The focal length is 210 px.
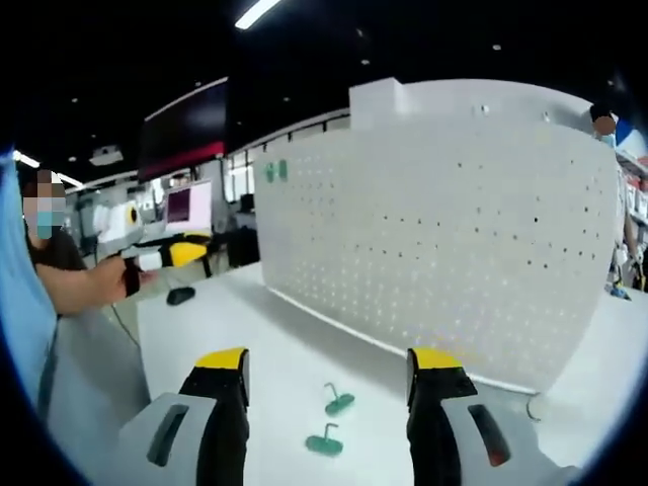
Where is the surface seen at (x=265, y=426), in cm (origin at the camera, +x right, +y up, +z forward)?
(-8.0, -22.8, 19.9)

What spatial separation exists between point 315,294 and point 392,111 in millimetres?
2668

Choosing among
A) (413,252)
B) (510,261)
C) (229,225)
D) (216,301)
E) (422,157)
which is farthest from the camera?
(229,225)

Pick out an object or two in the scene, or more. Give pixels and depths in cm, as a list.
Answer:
- white tabletop (273, 350): 35.3 cm

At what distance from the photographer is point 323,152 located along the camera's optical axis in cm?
34.2

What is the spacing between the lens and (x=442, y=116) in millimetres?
199

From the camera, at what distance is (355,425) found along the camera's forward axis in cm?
20.4

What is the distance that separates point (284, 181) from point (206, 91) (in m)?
0.64

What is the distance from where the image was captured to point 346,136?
0.993ft

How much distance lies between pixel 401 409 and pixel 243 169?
5520mm

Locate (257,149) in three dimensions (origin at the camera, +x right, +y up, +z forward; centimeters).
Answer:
(-177.3, 255.0, 478.8)

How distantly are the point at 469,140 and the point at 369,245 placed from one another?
0.695 feet

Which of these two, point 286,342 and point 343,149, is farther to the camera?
point 286,342

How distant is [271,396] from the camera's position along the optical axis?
0.827 feet

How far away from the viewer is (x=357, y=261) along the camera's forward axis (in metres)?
0.35

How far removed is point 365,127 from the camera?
0.28 meters

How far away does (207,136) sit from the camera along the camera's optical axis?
0.63m

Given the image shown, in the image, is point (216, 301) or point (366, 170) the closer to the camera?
point (366, 170)
